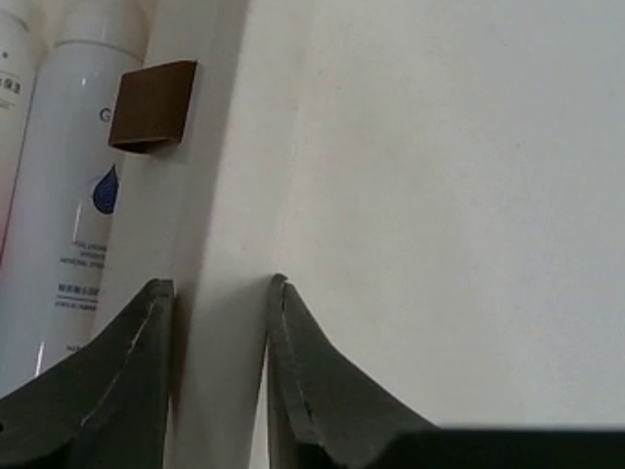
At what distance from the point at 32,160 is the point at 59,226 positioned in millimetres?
25

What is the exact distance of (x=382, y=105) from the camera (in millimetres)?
160

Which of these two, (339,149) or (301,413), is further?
(339,149)

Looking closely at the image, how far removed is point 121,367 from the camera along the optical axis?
95 mm

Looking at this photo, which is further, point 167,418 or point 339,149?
point 339,149

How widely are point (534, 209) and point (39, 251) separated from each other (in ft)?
0.513

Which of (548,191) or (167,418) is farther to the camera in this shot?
(548,191)

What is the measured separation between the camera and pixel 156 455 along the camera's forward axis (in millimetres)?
124

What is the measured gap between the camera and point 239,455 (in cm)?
13.4

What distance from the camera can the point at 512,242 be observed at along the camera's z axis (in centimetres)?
17.6

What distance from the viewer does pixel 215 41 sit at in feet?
0.482

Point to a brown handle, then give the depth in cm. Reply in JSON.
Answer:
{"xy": [154, 109], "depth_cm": 17.4}

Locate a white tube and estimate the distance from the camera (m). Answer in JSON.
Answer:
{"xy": [77, 200], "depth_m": 0.239}

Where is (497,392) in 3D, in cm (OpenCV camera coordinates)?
(4.3, 3.7, 17.4)

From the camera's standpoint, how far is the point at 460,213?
169 mm

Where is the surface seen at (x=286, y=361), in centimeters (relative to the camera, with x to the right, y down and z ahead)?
(-0.4, 1.8, 10.0)

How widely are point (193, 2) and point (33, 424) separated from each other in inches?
5.33

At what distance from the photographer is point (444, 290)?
16.7 cm

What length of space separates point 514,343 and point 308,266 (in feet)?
0.189
